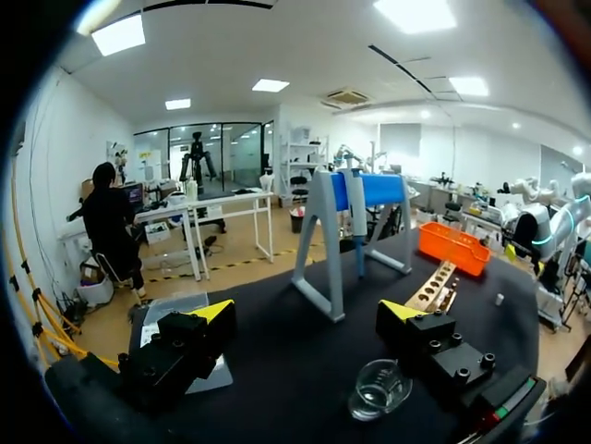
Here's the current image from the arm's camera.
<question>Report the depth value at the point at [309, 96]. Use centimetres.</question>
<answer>That's 371.4 centimetres.</answer>
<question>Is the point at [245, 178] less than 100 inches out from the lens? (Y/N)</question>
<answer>N</answer>
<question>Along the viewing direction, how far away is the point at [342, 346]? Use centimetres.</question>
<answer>29.4 centimetres, roughly.</answer>
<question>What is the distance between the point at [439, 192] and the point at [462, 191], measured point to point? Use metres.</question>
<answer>Somewhere around 0.581 metres.</answer>
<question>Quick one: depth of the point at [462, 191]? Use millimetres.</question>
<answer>Roughly 3128 millimetres.</answer>
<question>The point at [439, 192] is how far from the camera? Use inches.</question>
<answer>That's 133.5 inches.</answer>
